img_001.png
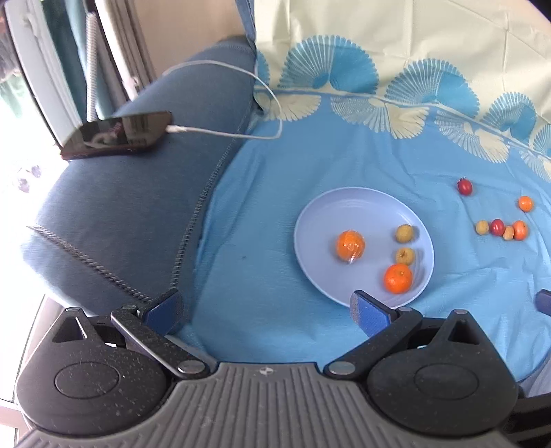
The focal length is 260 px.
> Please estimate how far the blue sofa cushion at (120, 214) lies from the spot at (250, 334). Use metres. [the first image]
0.192 m
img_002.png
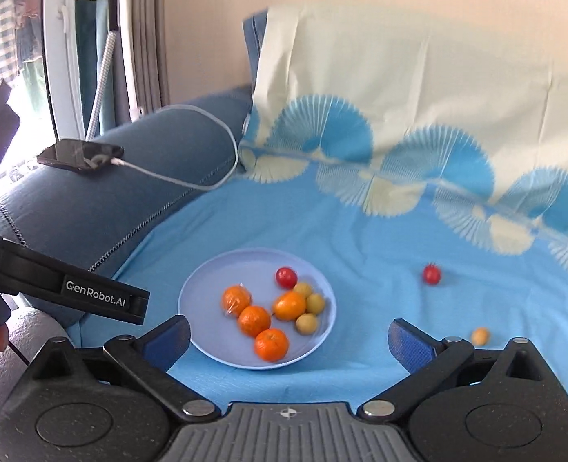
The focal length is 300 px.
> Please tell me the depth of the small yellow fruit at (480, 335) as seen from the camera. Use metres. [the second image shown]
0.329 m
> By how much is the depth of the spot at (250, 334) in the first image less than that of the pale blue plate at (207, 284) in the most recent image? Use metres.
0.123 m
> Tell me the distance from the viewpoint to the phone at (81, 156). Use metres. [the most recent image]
0.381 m
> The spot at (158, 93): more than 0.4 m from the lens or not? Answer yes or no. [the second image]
yes
